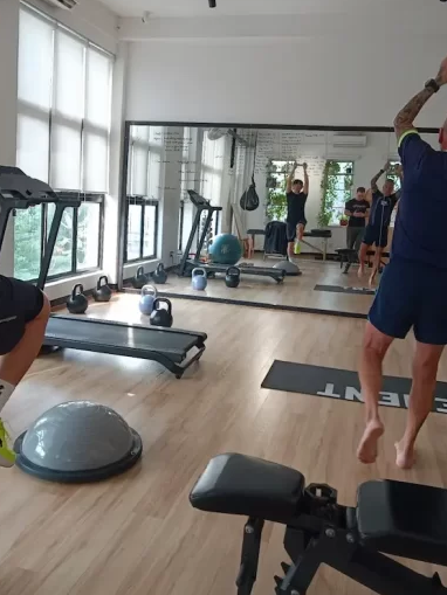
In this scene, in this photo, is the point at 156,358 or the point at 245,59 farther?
the point at 245,59

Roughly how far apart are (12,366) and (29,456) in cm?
83

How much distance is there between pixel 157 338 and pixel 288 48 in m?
3.43

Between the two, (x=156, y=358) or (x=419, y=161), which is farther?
(x=156, y=358)

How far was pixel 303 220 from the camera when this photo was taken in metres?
8.64

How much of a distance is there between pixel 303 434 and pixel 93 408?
104 cm

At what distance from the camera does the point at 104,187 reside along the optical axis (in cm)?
611

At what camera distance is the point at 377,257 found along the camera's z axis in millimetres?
7551

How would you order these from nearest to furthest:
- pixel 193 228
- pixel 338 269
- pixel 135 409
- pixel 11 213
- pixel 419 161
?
pixel 419 161 < pixel 135 409 < pixel 11 213 < pixel 193 228 < pixel 338 269

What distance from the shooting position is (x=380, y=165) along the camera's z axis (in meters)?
7.89

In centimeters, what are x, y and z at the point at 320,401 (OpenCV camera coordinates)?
(54, 58, 334)

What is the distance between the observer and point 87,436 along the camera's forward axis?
2.32m

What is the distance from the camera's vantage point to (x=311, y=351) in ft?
14.7

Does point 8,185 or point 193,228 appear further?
point 193,228

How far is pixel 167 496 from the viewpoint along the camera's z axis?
7.25ft

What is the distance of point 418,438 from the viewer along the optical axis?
2.96 metres

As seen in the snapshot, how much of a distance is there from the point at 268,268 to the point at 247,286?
0.57m

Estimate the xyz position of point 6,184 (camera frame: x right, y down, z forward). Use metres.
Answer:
(-1.35, -0.71, 3.50)

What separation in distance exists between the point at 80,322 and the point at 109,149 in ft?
8.56

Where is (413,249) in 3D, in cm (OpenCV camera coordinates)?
(77, -20, 238)

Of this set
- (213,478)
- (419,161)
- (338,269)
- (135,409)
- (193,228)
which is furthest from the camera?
(338,269)

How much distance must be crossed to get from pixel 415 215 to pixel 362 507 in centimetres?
135

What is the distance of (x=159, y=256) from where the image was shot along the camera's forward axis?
7.50m
